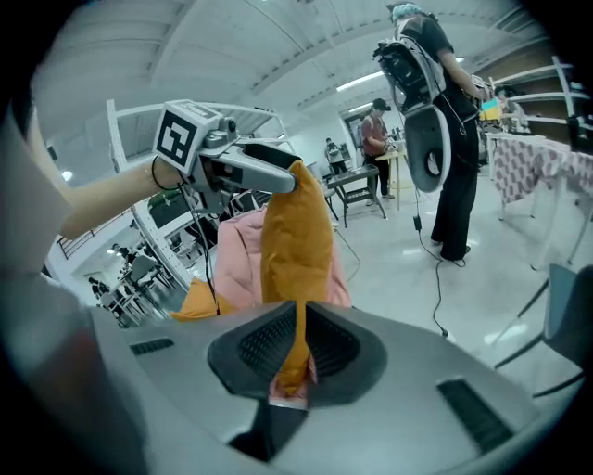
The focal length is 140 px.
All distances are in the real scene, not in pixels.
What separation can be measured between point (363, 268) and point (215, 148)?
4.125ft

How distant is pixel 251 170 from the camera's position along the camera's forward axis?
137mm

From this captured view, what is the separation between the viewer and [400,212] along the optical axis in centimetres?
155.4

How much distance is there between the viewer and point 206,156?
0.130m

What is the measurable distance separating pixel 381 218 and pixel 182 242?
3.537 m

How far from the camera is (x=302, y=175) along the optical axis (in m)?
0.169

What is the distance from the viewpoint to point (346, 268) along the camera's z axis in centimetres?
122.7

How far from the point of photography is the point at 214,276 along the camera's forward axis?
628mm

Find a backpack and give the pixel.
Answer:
[418,56]

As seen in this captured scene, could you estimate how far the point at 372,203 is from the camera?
210.4 cm

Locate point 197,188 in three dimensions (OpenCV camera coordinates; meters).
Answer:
(-0.135, -0.060, 0.155)

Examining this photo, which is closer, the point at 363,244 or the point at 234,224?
the point at 234,224

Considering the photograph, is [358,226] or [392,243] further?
[358,226]

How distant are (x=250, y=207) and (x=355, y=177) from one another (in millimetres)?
1430

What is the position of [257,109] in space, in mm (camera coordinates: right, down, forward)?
(-513, -1474, 1284)

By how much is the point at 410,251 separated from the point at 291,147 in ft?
6.453

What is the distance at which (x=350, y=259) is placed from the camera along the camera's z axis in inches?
51.26

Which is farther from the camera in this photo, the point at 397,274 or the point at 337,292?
the point at 397,274
